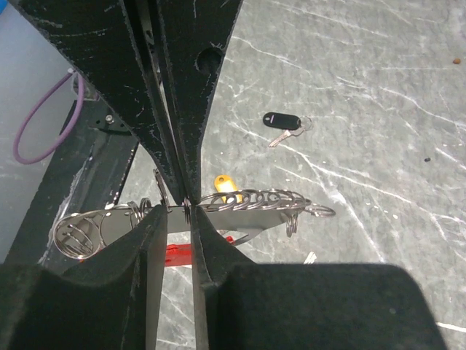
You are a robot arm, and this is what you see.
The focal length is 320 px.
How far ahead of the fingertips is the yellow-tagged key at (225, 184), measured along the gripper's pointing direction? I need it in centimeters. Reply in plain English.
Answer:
Roughly 16.1 cm.
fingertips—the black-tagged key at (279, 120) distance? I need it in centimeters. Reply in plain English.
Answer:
It measures 30.9 cm.
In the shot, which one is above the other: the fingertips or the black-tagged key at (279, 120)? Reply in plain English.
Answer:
In the shot, the black-tagged key at (279, 120) is above the fingertips.
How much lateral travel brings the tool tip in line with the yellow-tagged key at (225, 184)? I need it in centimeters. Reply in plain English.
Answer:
Should be 5.0 cm to the right.
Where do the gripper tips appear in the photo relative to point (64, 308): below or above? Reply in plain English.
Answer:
In the photo, the gripper tips are above point (64, 308).
